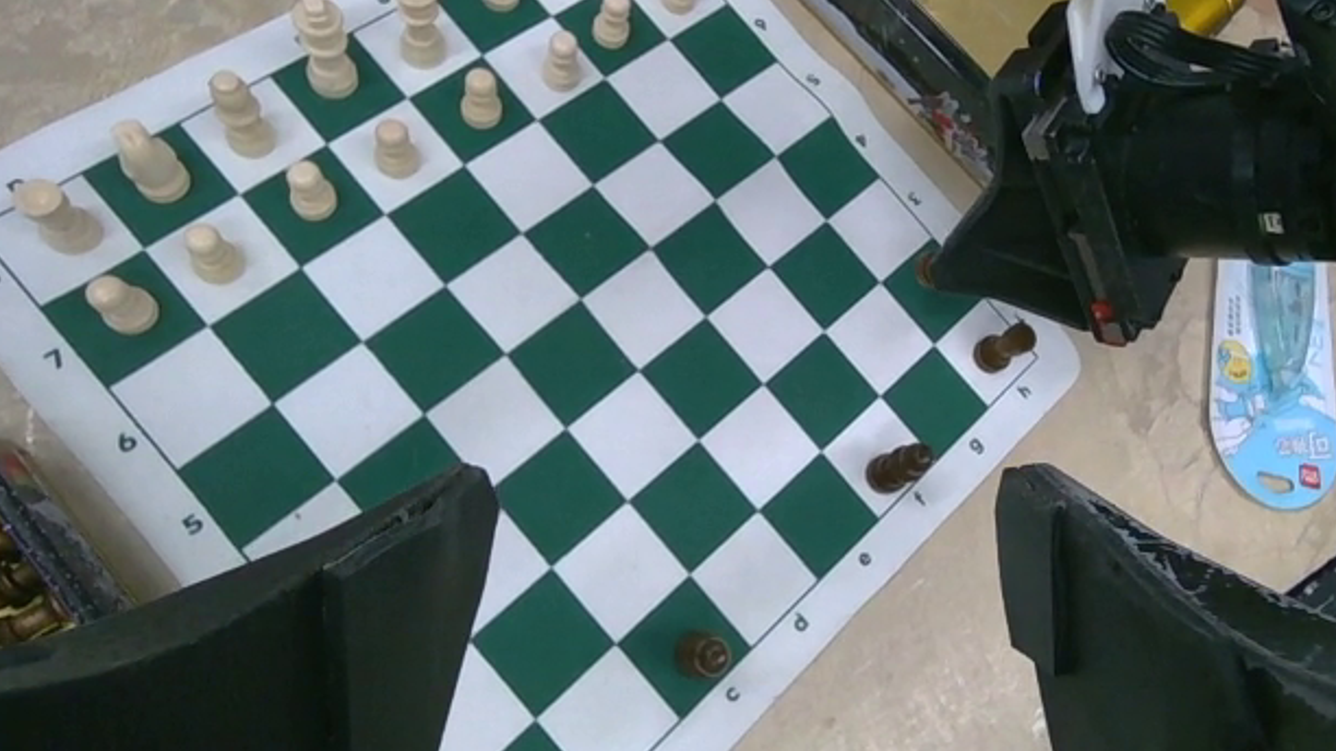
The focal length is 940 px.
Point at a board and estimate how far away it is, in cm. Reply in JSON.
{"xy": [616, 313], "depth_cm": 38.3}
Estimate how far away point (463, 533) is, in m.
0.130
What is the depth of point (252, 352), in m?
0.337
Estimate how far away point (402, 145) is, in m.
0.357
